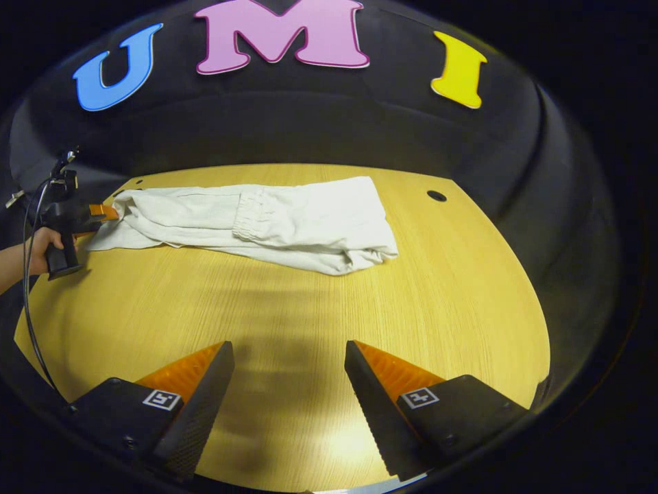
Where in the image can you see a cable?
(27, 274)

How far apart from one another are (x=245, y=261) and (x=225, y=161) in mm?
404

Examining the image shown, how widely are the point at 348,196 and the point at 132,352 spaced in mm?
464

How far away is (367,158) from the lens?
0.565 metres

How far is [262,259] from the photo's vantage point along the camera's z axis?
1.055ft

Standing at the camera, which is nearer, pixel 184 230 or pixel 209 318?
pixel 209 318

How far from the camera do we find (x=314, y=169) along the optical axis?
1.832 feet

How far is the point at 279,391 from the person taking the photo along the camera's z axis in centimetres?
18.3

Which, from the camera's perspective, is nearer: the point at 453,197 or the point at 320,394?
the point at 320,394

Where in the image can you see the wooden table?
[286,322]

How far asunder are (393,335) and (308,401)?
13.7 cm

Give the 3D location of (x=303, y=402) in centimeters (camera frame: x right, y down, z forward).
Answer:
(-1.7, 18.6, 17.7)

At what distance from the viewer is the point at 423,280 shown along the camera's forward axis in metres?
0.321

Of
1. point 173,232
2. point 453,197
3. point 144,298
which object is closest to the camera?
point 144,298

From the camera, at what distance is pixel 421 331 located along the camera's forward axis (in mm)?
255

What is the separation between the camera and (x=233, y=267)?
307 millimetres

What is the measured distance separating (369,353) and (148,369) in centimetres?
26.6

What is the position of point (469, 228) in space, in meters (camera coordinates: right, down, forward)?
(0.339, -0.051, 0.442)

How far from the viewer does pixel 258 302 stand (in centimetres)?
26.7

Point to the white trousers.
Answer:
[259, 219]
